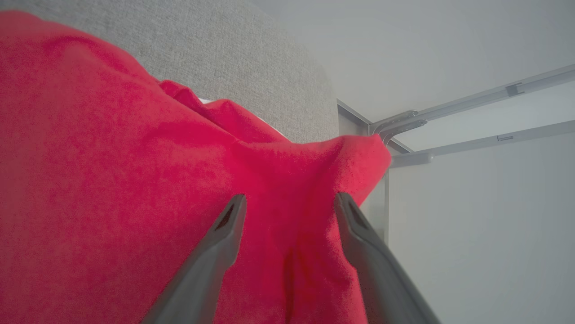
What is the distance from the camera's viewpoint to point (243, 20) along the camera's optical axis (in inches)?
7.18

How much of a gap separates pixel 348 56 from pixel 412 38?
13.8cm

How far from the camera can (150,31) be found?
0.440 ft

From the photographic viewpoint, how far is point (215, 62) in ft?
0.52

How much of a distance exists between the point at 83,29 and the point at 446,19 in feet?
1.89

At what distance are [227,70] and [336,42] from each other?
439mm

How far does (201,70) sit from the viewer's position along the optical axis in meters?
0.15

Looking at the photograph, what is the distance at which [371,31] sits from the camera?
1.514 ft

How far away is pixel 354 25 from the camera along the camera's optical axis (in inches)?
17.88

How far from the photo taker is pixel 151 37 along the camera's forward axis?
13.4cm

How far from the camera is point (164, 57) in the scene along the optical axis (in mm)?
138

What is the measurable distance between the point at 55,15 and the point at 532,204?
80.3 cm

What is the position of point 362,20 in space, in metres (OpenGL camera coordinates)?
(0.152, 0.326, -0.441)

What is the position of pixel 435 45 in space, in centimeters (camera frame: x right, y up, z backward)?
(33.2, 30.3, -48.1)

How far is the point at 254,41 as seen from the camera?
0.19 meters

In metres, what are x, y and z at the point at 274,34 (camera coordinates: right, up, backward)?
(-0.012, 0.135, -0.203)
